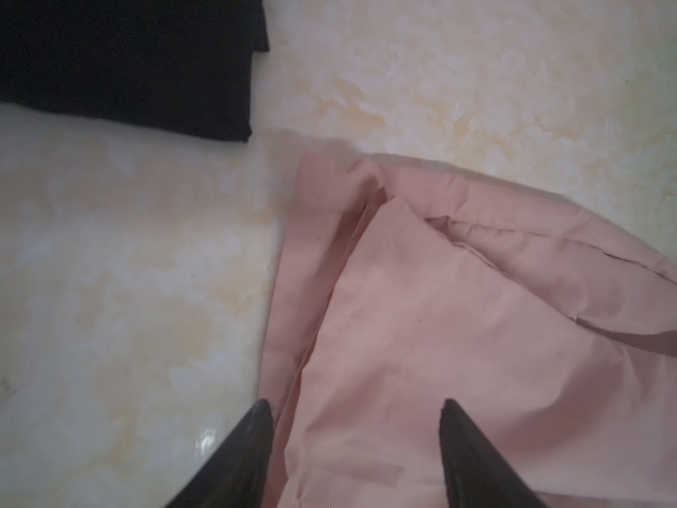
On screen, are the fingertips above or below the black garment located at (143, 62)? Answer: Below.
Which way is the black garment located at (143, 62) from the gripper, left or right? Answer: Left.
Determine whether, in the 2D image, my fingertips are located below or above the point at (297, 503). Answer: Above.
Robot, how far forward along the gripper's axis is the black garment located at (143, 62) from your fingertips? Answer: 5.3 in.
